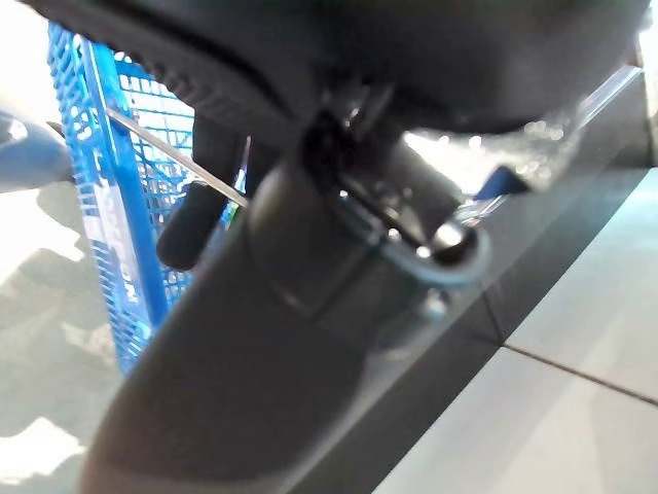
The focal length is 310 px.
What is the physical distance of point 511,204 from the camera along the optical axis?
2.097ft

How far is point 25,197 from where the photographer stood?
1.327 feet

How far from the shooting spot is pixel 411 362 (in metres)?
0.57
